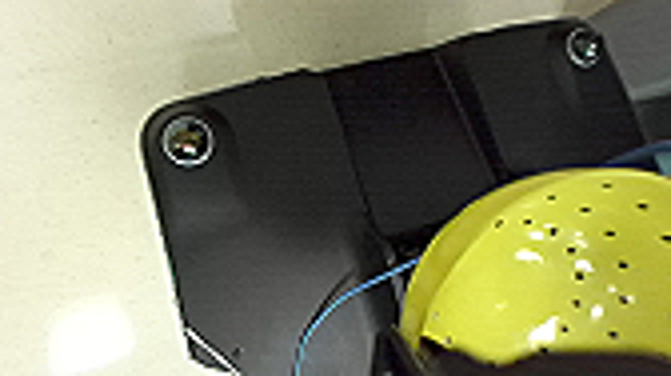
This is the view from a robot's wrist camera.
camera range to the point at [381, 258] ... 388mm.
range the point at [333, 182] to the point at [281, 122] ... 94mm.
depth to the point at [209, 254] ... 401mm.
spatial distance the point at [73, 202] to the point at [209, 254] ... 428mm.
